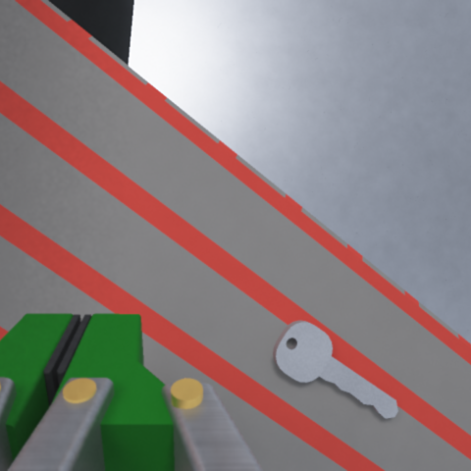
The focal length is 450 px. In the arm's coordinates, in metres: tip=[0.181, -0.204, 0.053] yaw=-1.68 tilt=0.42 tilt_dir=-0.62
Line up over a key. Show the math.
Key: pixel (321, 363)
Going straight down, the gripper lands at: (95, 300)
Error right in the picture ≈ 0.074 m
Error up in the picture ≈ -0.024 m
Picture right, in the arm's axes = (cos(yaw), sin(yaw)) = (cos(-1.68), sin(-1.68)) = (-0.109, -0.994)
Picture up, in the arm's axes = (-sin(yaw), cos(yaw)) = (0.994, -0.109)
Move = error right × picture right + error up × picture up = 0.074 × (-0.109, -0.994) + (-0.024) × (0.994, -0.109) = (-0.032, -0.071) m
New position = tip + move = (0.181, -0.204) + (-0.032, -0.071) = (0.149, -0.275) m
Length of the move = √((-0.032)² + (-0.071)²) = 0.078 m
Lined up already (within 0.02 m)? 0.078 ≥ 0.02, so no
